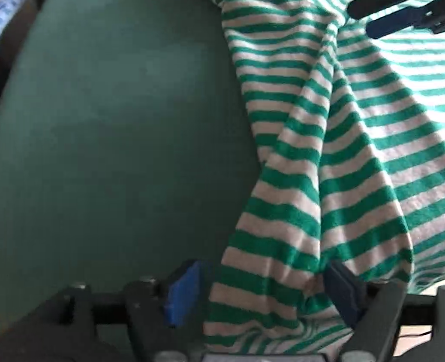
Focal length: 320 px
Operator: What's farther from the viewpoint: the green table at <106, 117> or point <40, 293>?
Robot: The green table at <106, 117>
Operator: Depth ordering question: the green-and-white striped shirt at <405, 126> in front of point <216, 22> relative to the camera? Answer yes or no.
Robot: Yes
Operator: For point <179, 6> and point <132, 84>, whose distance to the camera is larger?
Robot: Point <179, 6>
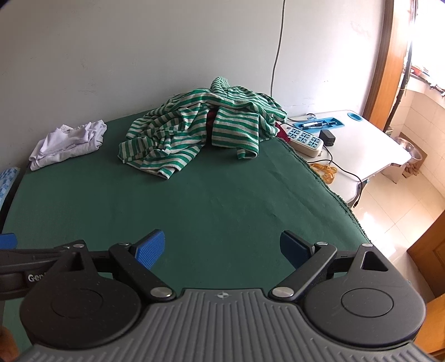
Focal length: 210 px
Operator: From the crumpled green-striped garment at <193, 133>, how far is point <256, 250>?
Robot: 296 mm
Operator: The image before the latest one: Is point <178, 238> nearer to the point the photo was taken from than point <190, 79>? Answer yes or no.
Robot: Yes
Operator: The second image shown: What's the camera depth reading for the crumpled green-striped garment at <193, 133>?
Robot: 466 mm
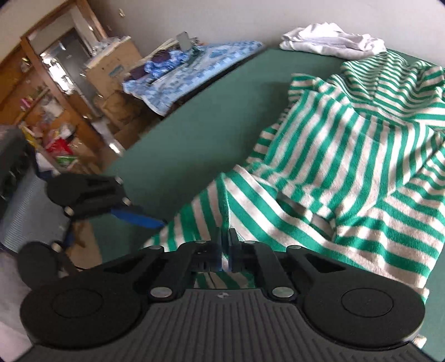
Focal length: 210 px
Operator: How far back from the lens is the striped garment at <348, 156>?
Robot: 182 mm
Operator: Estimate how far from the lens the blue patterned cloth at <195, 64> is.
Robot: 633 mm
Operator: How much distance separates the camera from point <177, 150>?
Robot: 322 mm
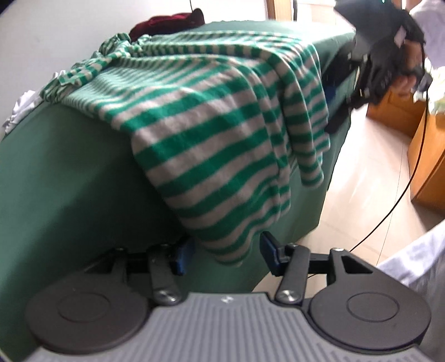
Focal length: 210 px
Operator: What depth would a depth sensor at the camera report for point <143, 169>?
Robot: 98 mm
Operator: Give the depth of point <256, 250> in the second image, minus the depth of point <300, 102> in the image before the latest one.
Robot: 53 mm
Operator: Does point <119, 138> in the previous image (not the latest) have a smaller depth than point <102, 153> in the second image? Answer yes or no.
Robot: No
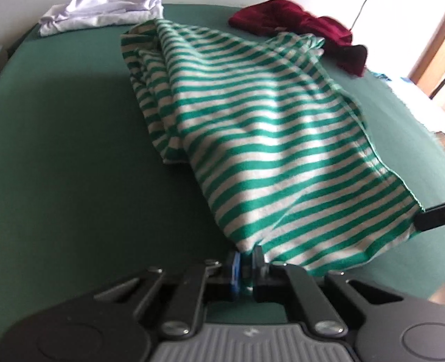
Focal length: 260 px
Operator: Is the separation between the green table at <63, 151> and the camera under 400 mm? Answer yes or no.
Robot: Yes
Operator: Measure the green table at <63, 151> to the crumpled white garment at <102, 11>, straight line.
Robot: 392 mm
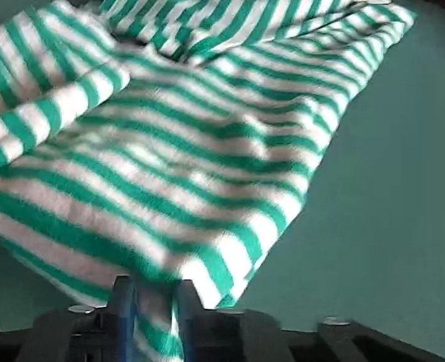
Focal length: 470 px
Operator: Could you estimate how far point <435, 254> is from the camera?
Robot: 250 mm
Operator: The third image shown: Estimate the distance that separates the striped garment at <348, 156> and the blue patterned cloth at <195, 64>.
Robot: 634 mm
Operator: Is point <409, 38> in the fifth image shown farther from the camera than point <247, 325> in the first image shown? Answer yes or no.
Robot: Yes
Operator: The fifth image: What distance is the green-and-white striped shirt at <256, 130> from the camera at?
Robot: 187 mm
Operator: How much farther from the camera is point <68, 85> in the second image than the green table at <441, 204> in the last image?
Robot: 198 mm
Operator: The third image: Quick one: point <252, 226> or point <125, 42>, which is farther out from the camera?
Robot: Point <125, 42>
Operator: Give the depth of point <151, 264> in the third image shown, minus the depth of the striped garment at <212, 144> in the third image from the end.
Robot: -41 mm
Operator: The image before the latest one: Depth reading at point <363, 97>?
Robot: 408 mm
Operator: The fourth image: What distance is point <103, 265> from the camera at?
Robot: 76 mm
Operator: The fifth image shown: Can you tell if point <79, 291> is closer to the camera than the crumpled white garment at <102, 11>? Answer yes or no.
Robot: Yes
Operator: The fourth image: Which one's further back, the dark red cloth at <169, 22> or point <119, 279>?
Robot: The dark red cloth at <169, 22>
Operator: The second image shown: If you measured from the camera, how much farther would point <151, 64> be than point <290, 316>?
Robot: 515 mm
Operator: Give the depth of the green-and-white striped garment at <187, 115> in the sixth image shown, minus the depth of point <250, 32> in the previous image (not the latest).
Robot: -234 mm
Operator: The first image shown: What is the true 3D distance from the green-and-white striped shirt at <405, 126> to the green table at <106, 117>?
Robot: 222 mm
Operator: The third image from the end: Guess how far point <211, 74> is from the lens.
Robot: 123 mm
